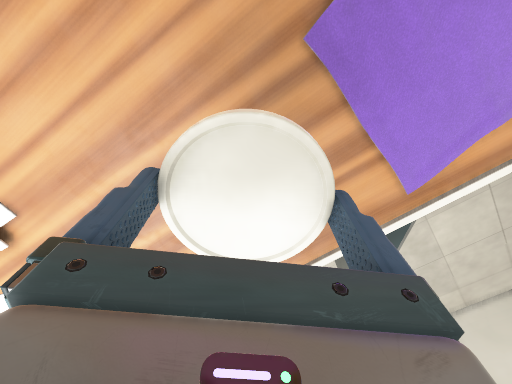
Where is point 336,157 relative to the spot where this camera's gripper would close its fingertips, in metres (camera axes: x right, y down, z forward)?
(0.104, -0.042, 0.146)

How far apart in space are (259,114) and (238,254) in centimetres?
9.5

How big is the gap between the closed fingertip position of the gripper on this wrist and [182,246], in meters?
0.245

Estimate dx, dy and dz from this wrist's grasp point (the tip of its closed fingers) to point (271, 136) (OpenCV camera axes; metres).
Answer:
(0.014, -0.030, -0.028)

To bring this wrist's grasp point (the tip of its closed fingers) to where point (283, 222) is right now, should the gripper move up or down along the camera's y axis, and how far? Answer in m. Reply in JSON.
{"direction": "down", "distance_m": 0.019}

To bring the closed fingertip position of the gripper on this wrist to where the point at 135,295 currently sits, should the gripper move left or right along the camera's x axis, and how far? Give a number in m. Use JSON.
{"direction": "left", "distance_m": 0.023}

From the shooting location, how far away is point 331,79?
0.268m

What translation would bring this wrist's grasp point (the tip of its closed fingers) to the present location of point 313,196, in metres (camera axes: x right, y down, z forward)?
(0.040, 0.002, -0.010)

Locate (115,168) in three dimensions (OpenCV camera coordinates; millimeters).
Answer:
(-173, -29, 312)

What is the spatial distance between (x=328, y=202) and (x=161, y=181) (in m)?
0.099

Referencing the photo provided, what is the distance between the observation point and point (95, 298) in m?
0.059

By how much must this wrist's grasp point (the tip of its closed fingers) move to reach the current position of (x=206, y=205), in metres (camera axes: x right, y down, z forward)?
(-0.025, 0.008, -0.008)

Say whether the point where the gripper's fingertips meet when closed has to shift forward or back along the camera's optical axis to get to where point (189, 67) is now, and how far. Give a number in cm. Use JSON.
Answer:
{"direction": "forward", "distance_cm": 9.7}

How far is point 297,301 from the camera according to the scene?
2.59 inches

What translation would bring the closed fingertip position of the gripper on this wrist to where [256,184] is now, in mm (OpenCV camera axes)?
(6, -5, -15)

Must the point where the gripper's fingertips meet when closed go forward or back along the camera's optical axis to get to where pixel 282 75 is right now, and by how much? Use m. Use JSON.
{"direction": "forward", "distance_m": 0.102}

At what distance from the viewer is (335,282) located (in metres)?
0.073

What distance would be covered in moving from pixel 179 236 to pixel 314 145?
10.1 centimetres

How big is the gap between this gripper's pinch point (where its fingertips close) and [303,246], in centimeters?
5.2

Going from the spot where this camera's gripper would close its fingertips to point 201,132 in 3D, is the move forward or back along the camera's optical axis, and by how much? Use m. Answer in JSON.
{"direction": "back", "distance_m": 0.031}
